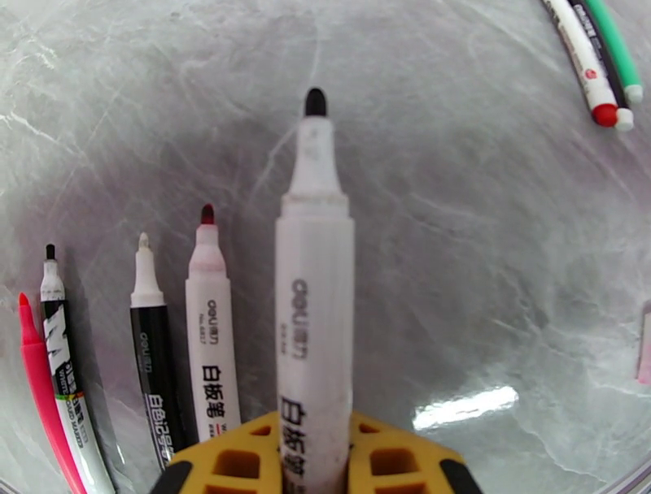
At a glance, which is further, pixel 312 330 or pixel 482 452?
pixel 482 452

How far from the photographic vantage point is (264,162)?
0.395ft

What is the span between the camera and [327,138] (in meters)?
0.063

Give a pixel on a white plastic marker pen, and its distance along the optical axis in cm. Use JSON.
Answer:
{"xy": [313, 269], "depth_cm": 5.8}

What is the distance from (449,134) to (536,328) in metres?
0.082

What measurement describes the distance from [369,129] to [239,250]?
0.064m

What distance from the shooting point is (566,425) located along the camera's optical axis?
10.5 centimetres

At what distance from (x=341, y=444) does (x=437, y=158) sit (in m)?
0.100

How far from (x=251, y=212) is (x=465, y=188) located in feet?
0.256

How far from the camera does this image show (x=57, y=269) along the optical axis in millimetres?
119

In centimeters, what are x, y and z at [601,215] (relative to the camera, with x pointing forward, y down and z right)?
(10.9, -1.8, 12.7)

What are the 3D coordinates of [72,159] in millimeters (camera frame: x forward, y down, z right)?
(128, -48, -120)

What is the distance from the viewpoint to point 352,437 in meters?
0.074

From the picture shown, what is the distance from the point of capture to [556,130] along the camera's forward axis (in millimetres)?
113

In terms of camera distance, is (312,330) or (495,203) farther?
(495,203)

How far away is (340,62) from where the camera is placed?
0.121 metres

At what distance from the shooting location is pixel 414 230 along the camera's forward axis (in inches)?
4.54
